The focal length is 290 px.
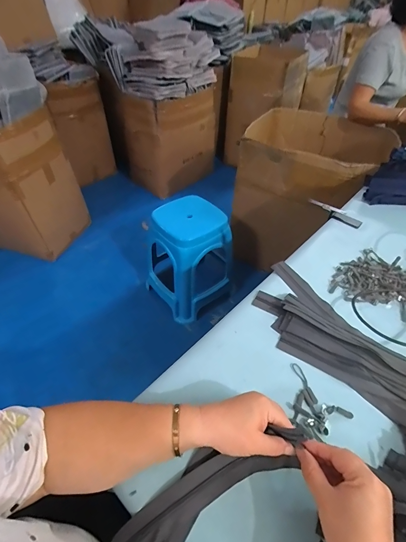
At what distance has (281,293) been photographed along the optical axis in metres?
0.573

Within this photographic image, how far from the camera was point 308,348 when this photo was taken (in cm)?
49.4

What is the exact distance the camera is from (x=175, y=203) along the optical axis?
126.5 cm

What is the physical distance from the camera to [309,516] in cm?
33.7

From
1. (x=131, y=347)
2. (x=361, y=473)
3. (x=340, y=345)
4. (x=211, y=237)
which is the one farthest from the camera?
(x=131, y=347)

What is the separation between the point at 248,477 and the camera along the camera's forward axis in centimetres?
36.7

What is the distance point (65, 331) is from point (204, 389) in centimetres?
137.0

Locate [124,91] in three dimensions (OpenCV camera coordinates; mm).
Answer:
(-513, -1177, 1931)

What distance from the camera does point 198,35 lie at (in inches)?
68.39

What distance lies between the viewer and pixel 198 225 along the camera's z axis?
4.056 ft

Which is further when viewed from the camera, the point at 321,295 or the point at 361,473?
the point at 321,295

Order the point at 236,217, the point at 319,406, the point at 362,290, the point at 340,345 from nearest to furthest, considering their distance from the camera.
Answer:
the point at 319,406
the point at 340,345
the point at 362,290
the point at 236,217

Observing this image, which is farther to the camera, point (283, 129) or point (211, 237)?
point (283, 129)

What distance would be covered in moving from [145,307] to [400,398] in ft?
4.230

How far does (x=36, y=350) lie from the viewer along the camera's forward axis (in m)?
1.544

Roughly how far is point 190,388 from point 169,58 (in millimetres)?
1798

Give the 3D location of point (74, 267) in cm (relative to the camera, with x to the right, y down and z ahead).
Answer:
(-71.8, -1.7, 164.5)

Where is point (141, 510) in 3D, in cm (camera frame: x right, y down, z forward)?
(-7.1, 27.9, 34.3)

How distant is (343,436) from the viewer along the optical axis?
0.402 metres

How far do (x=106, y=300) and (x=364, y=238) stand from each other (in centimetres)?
130.2

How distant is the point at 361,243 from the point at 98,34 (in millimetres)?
2124

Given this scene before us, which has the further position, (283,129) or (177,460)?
(283,129)

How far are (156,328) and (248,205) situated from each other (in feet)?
2.617
